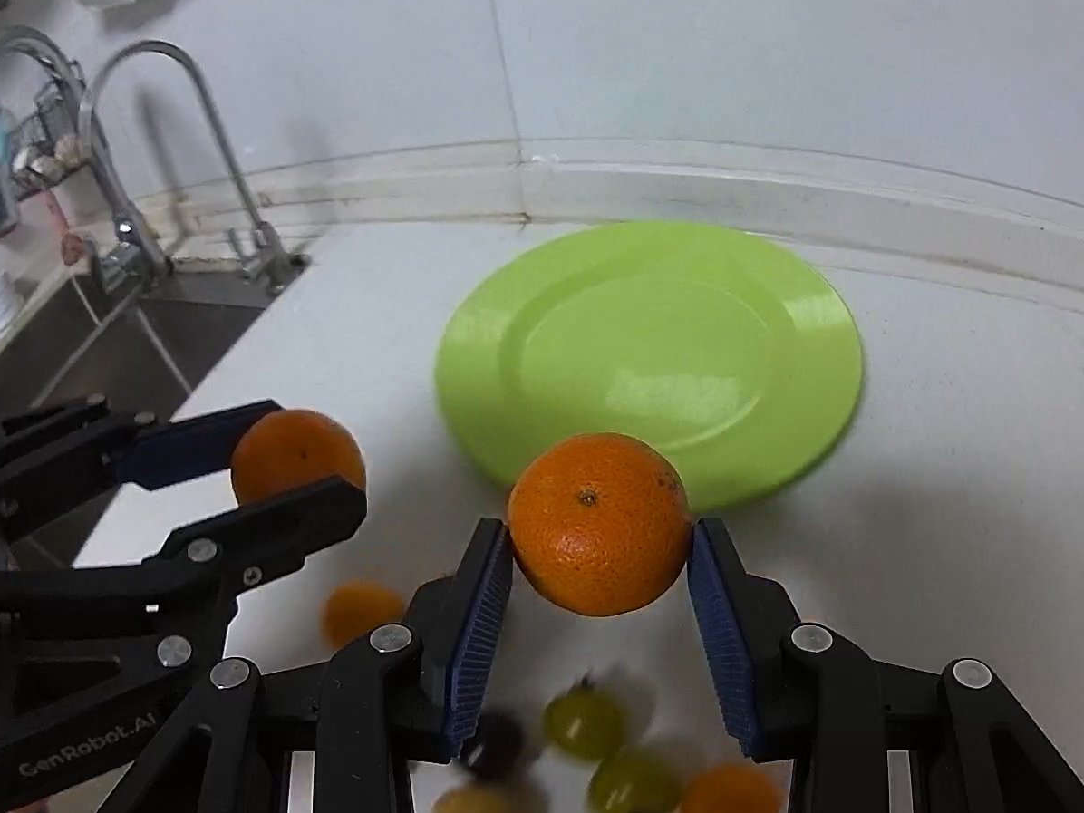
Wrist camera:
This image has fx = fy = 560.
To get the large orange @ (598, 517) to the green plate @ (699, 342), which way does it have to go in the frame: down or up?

Up.

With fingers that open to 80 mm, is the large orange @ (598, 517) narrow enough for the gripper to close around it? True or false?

True.

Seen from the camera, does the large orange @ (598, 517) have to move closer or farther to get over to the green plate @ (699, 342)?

Farther.

